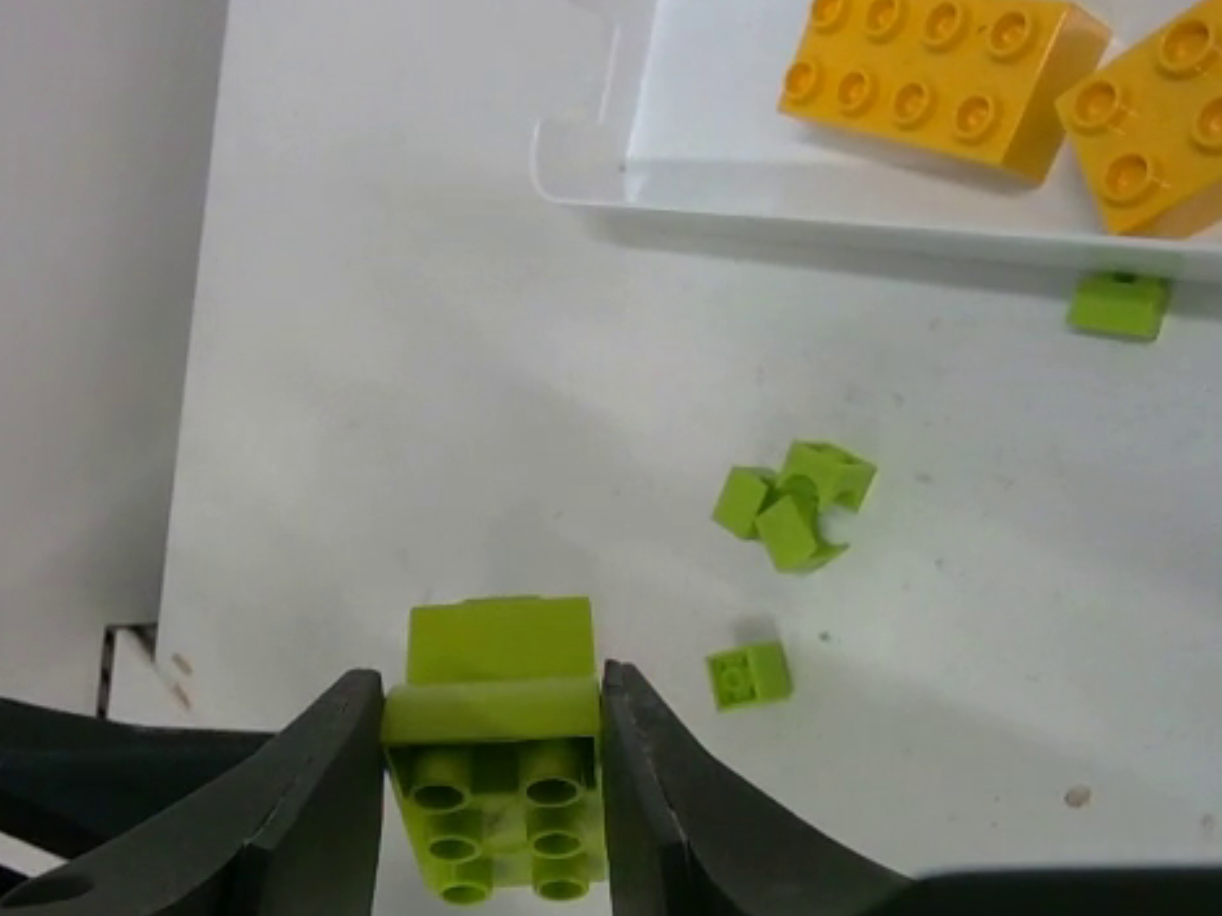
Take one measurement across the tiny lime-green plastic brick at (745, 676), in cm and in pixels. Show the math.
Actual size ≈ 2.1 cm
Edges: (711, 682), (787, 669)
Size in the image = √((787 - 711)² + (682 - 669)²) = 77 px
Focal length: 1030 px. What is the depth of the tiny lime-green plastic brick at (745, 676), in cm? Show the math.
Depth = focal length × actual size / size in the image = 1030 × 2.1 / 77 = 28.1 cm
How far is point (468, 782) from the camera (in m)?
0.149
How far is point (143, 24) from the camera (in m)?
0.595
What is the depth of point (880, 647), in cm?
25.4
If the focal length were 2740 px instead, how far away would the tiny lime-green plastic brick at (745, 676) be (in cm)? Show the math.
Depth = focal length × actual size / size in the image = 2740 × 2.1 / 77 = 74.7 cm
